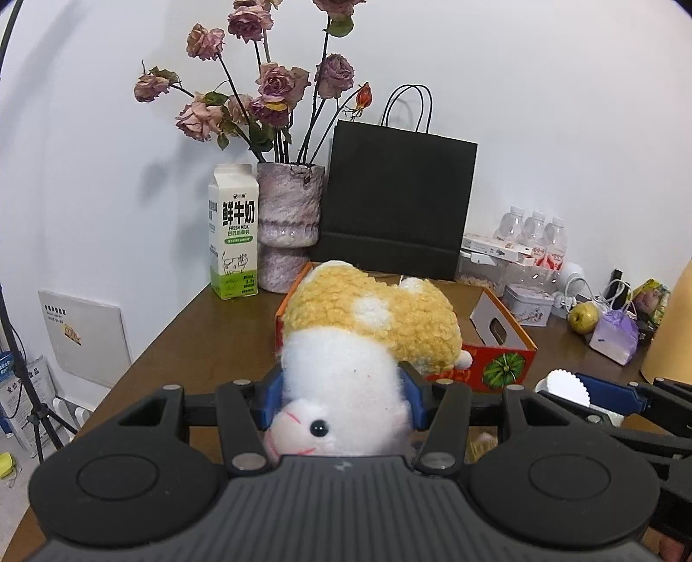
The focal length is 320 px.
I need to know: is pixel [291, 368] nearer the camera than pixel [543, 48] is?
[A] No
[B] Yes
[B]
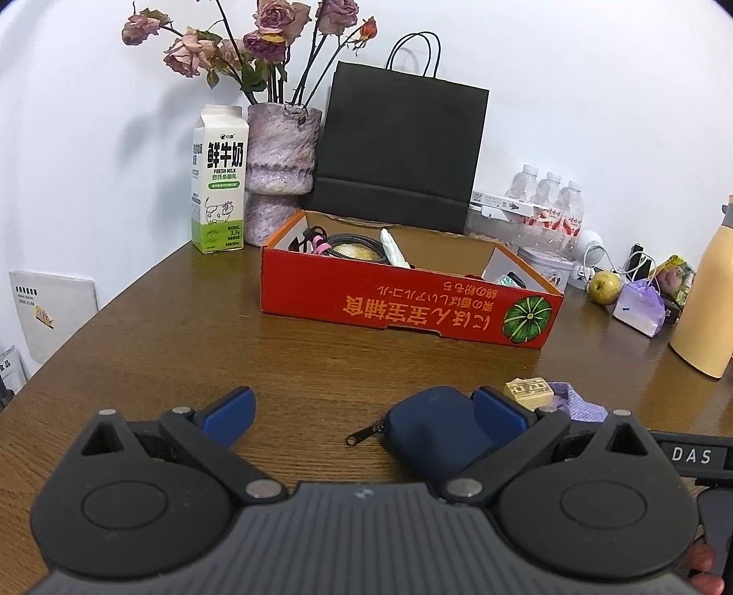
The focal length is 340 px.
I need to know: is pixel [626, 195] nearer the camera than pixel [440, 241] is?
[A] Yes
[B] No
[B]
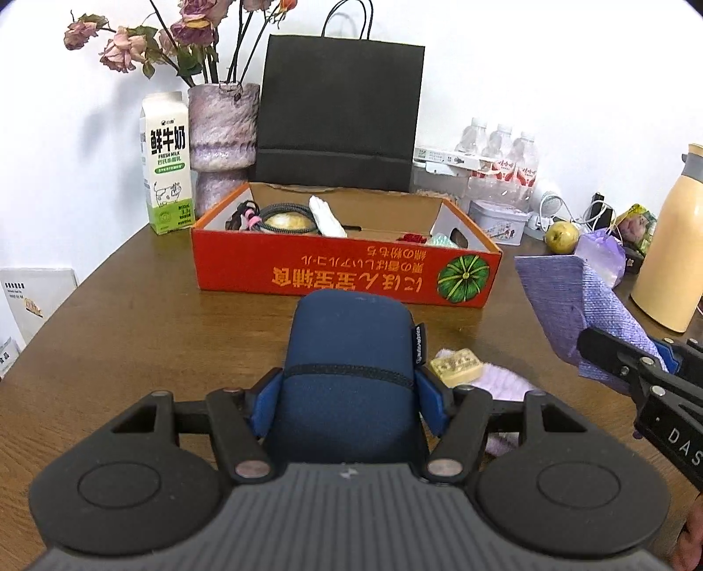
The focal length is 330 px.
I need to know: is pixel [423, 252] nearer the camera than pixel [224, 396] is?
[A] No
[B] Yes
[A]
